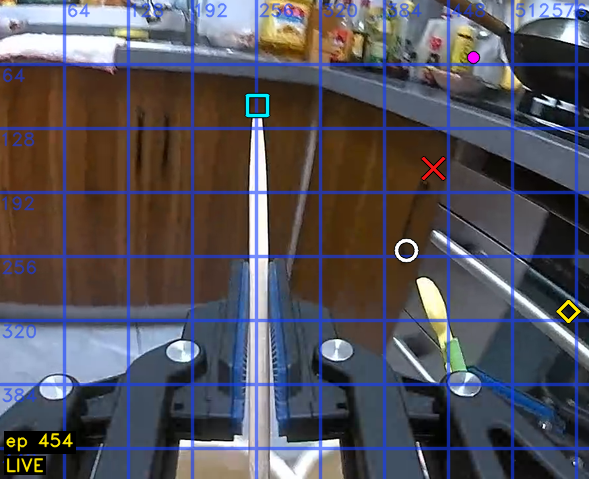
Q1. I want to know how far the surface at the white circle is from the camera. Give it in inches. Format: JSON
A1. {"answer_in": 27.9}

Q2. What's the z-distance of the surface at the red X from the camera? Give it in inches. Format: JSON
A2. {"answer_in": 25.0}

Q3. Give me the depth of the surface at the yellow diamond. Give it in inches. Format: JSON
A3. {"answer_in": 16.4}

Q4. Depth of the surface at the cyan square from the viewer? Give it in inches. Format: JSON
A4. {"answer_in": 36.5}

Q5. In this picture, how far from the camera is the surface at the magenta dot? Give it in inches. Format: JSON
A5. {"answer_in": 43.8}

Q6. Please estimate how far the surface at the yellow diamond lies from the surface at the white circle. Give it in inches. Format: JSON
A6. {"answer_in": 13.1}

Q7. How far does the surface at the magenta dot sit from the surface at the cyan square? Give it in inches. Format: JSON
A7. {"answer_in": 29.1}

